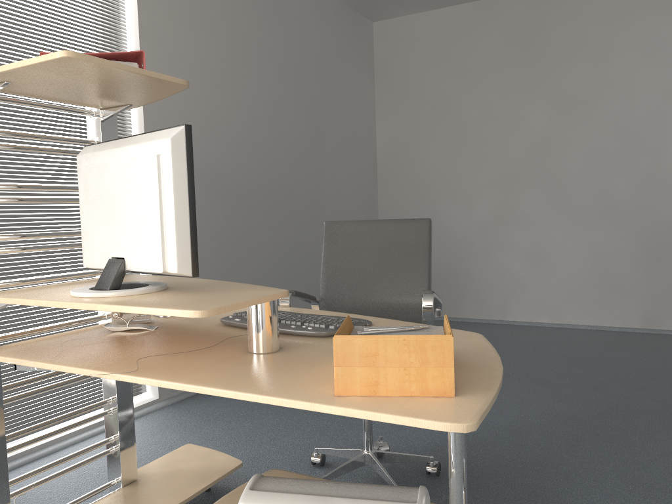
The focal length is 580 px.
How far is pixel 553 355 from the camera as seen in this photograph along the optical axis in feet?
13.9

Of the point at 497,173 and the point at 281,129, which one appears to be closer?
the point at 281,129

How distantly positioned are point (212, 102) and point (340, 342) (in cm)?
299

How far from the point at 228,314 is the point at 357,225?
0.78 metres

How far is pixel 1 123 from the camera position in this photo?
2615mm

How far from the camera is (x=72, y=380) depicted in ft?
6.28

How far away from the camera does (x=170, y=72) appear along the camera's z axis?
3427 millimetres

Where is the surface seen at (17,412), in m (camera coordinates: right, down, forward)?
(-1.47, 0.74, 2.68)

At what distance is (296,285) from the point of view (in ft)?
15.2

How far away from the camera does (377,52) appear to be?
5.87m

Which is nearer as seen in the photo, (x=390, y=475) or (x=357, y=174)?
(x=390, y=475)

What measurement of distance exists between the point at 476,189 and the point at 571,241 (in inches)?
38.4

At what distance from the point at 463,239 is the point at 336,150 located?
149 centimetres

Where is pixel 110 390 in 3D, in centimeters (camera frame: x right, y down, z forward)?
(-79, 49, 205)

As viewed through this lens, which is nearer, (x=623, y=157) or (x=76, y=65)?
(x=76, y=65)

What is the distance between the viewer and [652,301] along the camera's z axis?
485 centimetres

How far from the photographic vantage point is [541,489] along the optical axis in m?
2.22

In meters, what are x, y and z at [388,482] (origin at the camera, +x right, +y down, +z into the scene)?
(0.20, 0.86, 2.18)

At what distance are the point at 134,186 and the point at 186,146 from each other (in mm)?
194

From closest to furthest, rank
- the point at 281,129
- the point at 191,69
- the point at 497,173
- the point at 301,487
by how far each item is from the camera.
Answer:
1. the point at 301,487
2. the point at 191,69
3. the point at 281,129
4. the point at 497,173

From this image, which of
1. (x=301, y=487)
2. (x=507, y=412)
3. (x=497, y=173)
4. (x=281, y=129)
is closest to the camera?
(x=301, y=487)

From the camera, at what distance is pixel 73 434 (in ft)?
9.39

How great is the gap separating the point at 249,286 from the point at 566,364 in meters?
3.07
